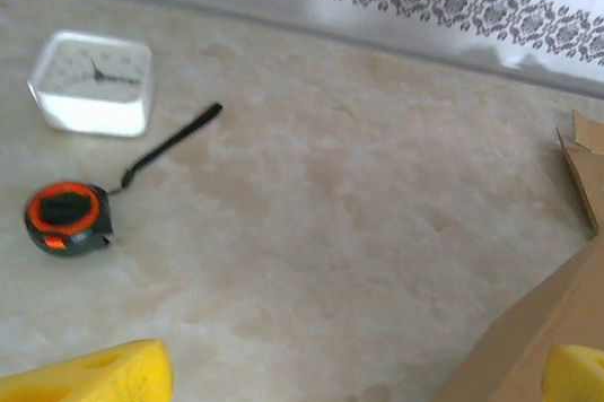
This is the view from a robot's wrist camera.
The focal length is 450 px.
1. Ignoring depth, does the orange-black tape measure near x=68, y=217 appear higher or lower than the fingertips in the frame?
higher
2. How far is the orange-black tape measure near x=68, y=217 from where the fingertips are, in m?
0.311 meters
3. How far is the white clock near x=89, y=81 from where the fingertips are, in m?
0.402 meters
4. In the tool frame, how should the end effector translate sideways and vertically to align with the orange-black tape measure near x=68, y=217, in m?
0.211 meters left; 0.078 meters down
